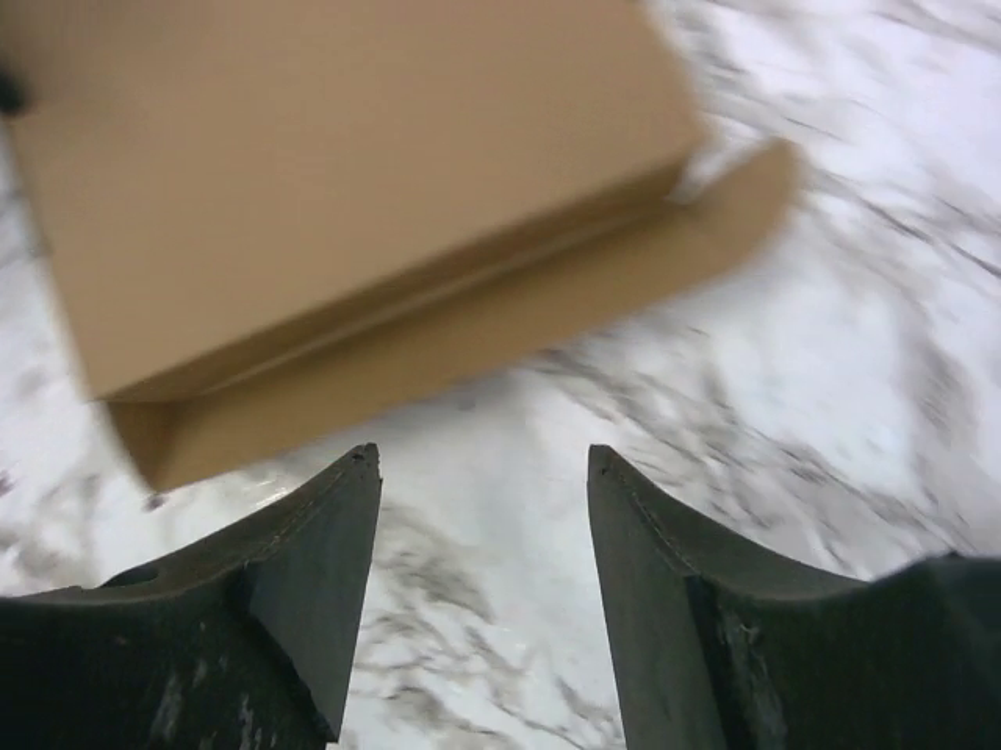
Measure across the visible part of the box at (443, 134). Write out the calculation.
Real span: about 25.6 cm
Endpoints: (50, 256), (678, 62)
Span in the image = sqrt((678 - 50)^2 + (256 - 62)^2) = 657 px
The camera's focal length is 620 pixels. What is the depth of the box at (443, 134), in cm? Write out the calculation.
Depth = focal length * real span / span in the image = 620 * 25.6 / 657 = 24.2 cm
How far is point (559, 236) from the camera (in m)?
0.259
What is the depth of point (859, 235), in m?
0.284
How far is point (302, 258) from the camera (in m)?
0.234
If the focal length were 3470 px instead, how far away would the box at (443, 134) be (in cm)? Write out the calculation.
Depth = focal length * real span / span in the image = 3470 * 25.6 / 657 = 135.2 cm
